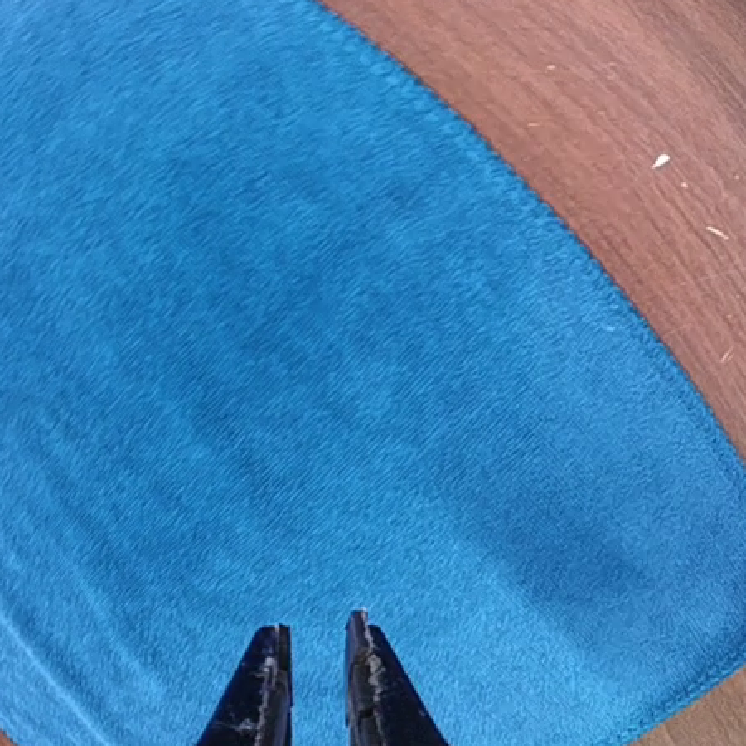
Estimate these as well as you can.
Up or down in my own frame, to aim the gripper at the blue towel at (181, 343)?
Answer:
up
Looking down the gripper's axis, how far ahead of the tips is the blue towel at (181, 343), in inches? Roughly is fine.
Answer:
3in
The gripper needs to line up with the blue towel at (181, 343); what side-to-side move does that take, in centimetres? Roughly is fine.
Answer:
4cm to the left
